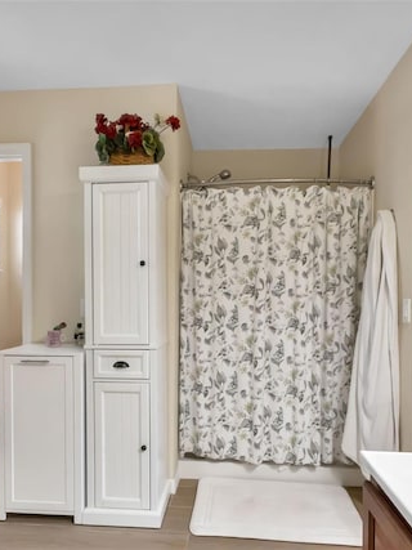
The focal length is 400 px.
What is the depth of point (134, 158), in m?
2.125
